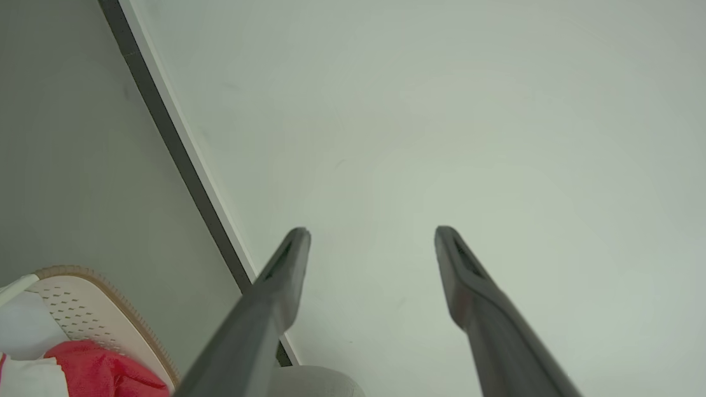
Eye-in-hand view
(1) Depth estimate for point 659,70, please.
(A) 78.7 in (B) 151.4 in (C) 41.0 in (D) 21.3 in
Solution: D
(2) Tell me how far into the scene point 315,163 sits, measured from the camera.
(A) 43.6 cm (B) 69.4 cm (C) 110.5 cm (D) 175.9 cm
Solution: B
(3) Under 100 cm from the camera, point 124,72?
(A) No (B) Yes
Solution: B
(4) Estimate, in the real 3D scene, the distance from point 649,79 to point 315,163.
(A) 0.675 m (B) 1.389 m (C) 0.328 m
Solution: A
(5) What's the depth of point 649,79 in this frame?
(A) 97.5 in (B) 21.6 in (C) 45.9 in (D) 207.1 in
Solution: B
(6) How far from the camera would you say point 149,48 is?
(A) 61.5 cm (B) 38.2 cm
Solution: A
